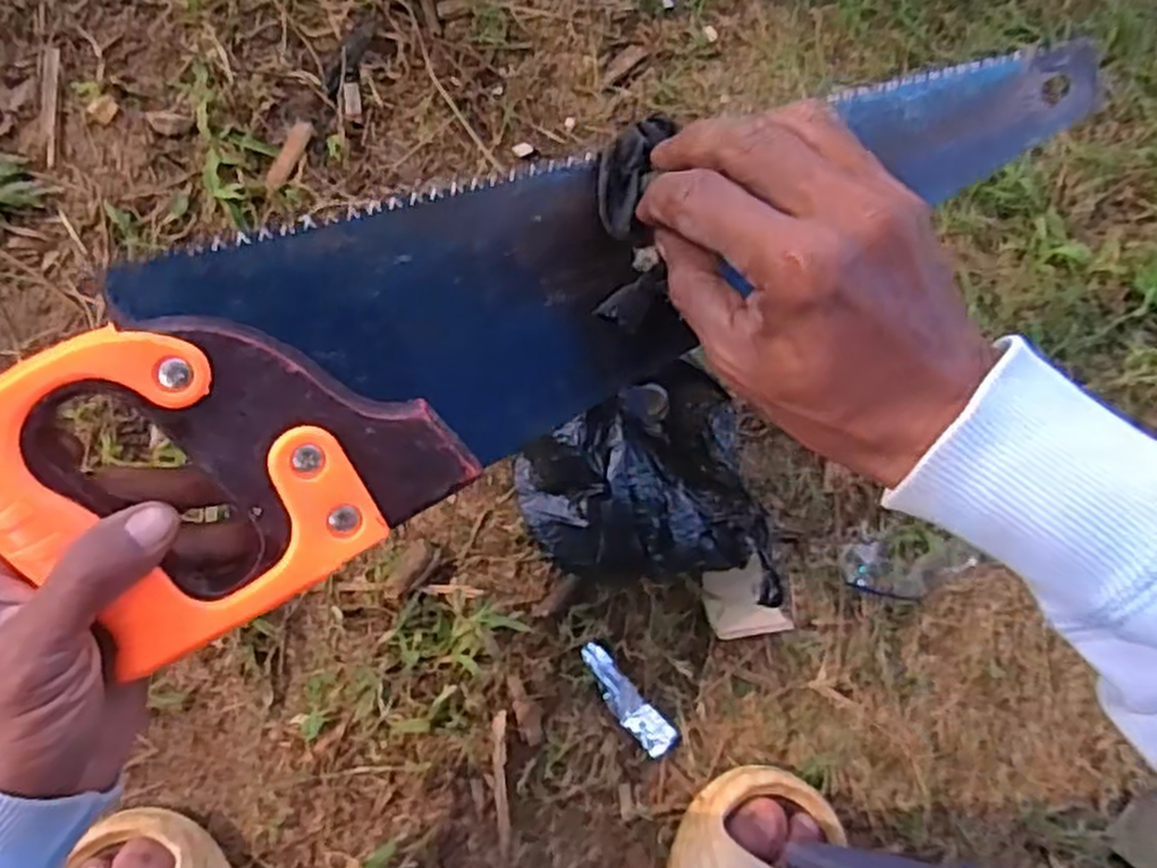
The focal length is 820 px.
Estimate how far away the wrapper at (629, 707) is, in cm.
54.3
